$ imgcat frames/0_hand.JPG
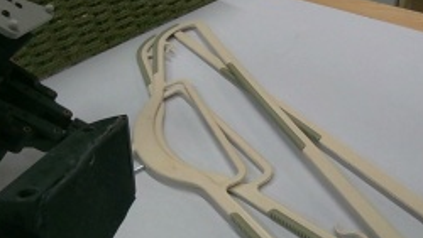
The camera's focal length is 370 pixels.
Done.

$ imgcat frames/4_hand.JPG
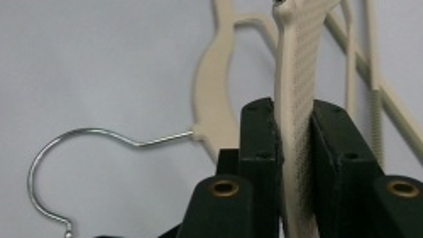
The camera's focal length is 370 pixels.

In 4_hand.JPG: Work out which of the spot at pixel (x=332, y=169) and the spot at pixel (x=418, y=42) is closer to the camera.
the spot at pixel (x=332, y=169)

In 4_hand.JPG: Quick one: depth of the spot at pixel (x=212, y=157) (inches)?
7.4 in

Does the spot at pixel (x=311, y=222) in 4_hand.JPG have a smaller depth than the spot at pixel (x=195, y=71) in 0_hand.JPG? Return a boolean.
true

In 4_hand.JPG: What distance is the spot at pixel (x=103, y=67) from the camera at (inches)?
8.5 in

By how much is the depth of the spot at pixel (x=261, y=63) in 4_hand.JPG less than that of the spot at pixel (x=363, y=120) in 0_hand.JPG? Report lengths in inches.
3.2 in

